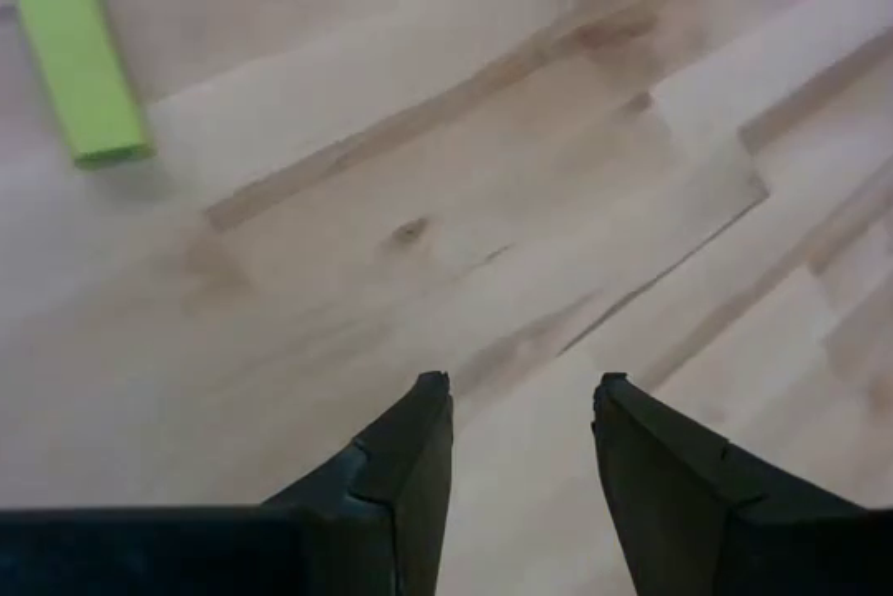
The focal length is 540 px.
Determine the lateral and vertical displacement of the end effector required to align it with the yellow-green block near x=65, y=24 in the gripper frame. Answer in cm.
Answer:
15.4 cm left and 8.4 cm up
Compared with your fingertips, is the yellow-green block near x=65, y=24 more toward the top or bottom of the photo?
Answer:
top
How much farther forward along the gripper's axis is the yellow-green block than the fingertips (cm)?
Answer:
approximately 11.0 cm
